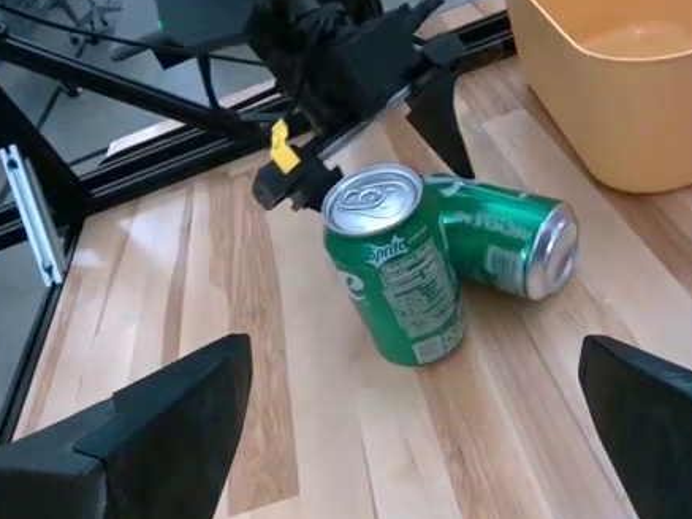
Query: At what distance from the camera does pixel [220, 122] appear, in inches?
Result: 22.9 inches.
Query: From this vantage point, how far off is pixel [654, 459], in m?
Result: 0.080 meters.
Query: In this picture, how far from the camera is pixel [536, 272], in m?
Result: 0.295 meters.
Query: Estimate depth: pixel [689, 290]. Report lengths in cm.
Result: 30.9 centimeters.
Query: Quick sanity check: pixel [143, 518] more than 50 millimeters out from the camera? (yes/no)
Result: Yes.
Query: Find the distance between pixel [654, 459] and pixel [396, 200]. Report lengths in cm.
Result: 19.7 centimeters.
